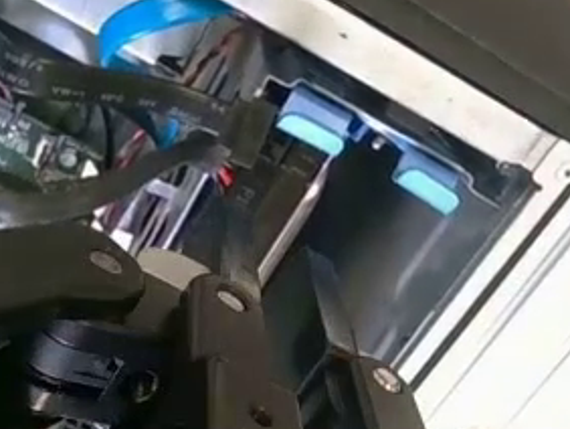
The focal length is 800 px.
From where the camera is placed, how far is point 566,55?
0.179 meters

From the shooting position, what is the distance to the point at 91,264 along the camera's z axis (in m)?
0.109

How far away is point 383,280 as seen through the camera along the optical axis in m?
0.259

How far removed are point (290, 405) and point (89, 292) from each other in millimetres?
30

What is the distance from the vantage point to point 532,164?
19.0 cm

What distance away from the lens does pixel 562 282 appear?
0.392 metres

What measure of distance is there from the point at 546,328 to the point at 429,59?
25.9 cm

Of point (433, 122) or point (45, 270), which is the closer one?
point (45, 270)

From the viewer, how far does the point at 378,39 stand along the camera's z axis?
0.176m

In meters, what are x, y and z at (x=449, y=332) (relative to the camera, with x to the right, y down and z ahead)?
(0.043, 0.031, 0.212)

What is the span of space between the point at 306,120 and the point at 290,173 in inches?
0.74

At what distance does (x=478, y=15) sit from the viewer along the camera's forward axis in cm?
17.5

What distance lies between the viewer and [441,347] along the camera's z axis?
21.3 cm

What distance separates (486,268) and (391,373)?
0.079 metres

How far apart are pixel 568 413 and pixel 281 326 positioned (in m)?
0.321

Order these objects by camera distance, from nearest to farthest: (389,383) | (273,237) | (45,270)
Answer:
(45,270)
(389,383)
(273,237)

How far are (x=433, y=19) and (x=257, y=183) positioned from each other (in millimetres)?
58

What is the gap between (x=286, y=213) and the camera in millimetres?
213

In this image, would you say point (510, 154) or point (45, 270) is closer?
point (45, 270)

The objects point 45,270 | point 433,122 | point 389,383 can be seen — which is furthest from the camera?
point 433,122

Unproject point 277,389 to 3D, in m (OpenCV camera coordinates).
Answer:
(-0.001, 0.022, 0.099)

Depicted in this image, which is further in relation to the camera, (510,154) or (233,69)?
(233,69)

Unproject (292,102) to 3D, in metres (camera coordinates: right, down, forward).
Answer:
(0.001, -0.026, 0.193)
